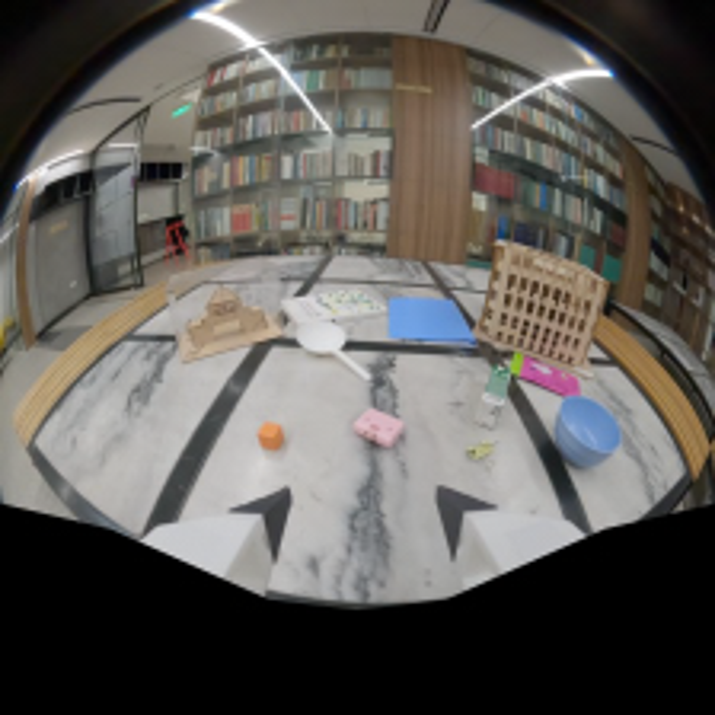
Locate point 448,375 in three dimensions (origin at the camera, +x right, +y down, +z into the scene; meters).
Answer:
(0.192, 0.033, 0.568)

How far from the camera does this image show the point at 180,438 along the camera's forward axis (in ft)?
1.24

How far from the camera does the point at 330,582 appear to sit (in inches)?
8.69

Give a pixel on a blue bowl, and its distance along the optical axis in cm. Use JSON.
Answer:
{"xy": [585, 432], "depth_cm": 36.9}

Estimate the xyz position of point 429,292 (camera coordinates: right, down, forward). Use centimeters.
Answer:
(28.2, -26.6, 105.2)

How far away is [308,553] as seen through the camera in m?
0.25

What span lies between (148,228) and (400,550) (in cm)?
722.1

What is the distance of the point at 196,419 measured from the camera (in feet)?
1.38

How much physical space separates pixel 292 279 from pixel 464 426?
974mm

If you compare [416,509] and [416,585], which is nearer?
[416,585]

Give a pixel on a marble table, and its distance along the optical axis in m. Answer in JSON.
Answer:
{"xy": [209, 406], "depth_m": 0.452}

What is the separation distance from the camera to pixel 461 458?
0.38 metres

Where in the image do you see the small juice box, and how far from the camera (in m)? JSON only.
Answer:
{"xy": [496, 387], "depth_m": 0.439}

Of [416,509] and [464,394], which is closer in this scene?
[416,509]

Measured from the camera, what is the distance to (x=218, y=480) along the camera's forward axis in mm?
324

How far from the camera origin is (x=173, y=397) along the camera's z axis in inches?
18.22

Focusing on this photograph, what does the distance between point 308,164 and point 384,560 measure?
2.56 m

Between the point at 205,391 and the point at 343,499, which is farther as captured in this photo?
the point at 205,391

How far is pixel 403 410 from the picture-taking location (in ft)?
1.55

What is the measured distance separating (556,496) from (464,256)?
89.08 inches
